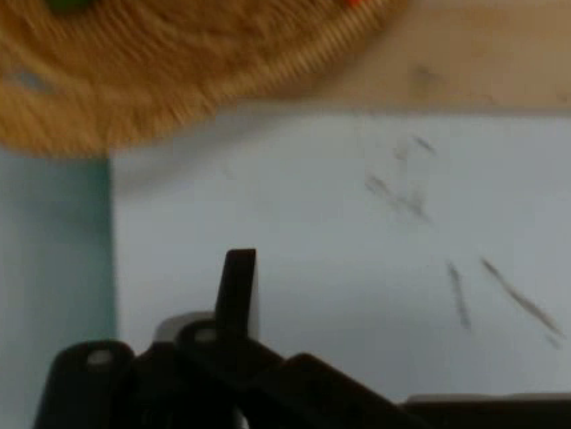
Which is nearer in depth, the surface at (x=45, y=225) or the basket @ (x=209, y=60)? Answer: the basket @ (x=209, y=60)
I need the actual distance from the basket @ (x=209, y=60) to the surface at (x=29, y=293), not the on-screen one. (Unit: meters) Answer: 0.195 m
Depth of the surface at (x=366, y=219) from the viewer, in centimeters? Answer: 38.7 cm
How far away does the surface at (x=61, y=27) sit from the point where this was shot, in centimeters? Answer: 40.2 cm
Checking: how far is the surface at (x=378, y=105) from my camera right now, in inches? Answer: 14.6 in
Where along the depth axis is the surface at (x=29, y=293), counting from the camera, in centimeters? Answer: 48.9 cm
